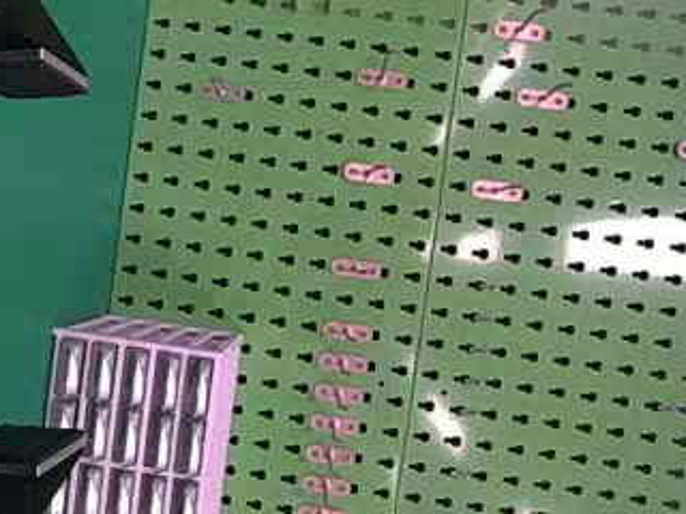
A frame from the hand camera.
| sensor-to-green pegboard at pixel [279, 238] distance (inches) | 28.6 |
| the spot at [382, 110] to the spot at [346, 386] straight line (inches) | 17.2 |
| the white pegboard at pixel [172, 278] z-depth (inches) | white pegboard not found |
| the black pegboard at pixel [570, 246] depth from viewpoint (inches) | no black pegboard in this image |
